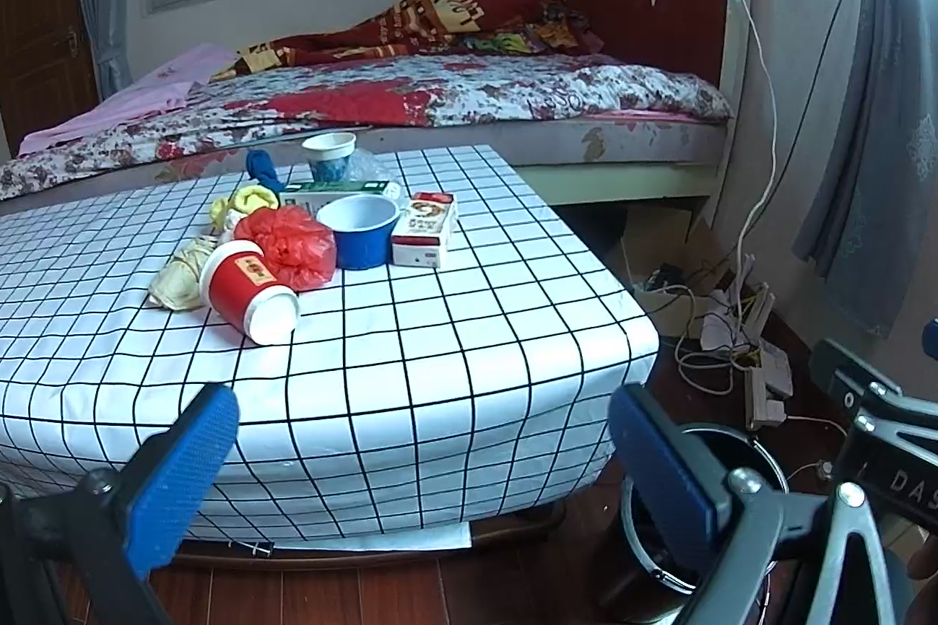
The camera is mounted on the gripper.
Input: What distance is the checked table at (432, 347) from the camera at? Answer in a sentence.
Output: From the lens, the checked table is about 0.346 m away.
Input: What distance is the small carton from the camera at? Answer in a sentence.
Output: From the lens, the small carton is about 0.443 m away.
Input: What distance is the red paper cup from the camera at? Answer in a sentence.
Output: From the lens, the red paper cup is about 0.338 m away.
